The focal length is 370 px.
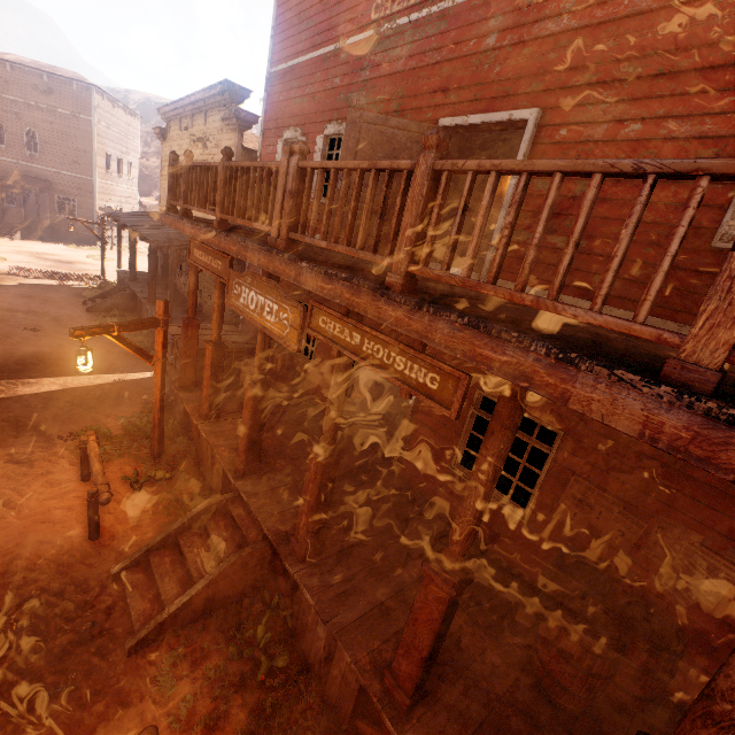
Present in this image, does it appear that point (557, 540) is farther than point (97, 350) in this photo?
No

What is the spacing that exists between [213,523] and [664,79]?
26.5 ft

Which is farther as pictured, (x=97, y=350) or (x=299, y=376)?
(x=97, y=350)

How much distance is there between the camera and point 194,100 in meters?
13.9

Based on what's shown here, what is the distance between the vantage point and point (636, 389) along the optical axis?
162cm

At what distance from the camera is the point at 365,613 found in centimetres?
446

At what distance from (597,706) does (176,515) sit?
21.3 feet

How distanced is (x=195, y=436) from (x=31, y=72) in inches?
1325

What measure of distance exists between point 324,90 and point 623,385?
31.9 ft

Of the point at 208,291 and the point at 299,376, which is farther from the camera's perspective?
the point at 208,291

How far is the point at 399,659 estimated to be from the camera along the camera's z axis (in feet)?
11.9

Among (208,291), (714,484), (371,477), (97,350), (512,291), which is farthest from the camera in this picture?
(208,291)

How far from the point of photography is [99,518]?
18.6ft

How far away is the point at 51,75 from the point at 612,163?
125 ft

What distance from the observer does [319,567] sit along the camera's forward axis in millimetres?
4930

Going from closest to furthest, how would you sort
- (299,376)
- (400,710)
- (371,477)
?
(400,710) → (371,477) → (299,376)

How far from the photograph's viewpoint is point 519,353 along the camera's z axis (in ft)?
6.67

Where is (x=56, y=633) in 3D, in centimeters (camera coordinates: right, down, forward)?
(-377, 322, 446)

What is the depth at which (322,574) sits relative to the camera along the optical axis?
191 inches

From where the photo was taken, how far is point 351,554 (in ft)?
17.3

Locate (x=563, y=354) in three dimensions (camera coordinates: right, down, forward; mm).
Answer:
(978, -66, 1836)

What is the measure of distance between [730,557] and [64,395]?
41.4 ft

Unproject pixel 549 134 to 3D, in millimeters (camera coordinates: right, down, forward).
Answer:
(2440, -3117, 4926)
